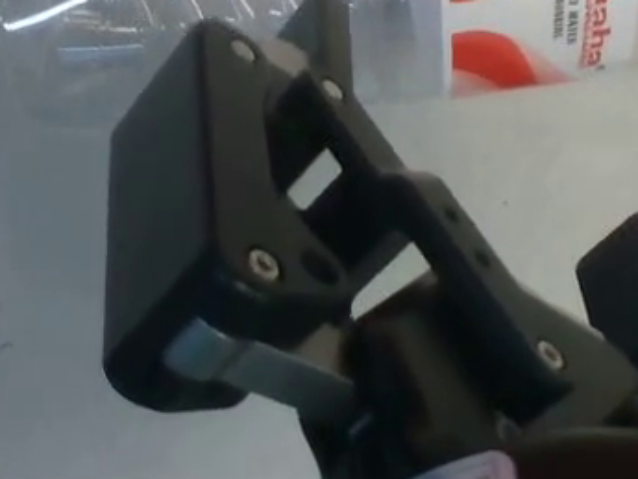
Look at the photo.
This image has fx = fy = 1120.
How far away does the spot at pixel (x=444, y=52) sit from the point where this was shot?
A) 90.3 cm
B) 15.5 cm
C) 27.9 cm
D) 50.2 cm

C

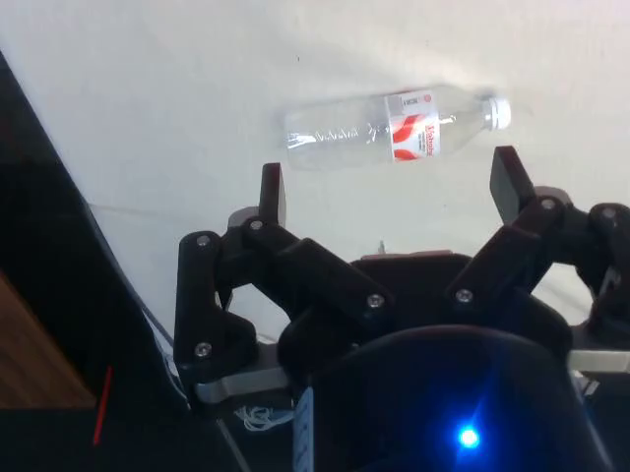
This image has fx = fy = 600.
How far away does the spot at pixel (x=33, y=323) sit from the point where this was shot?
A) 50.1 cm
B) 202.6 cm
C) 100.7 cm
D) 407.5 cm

C

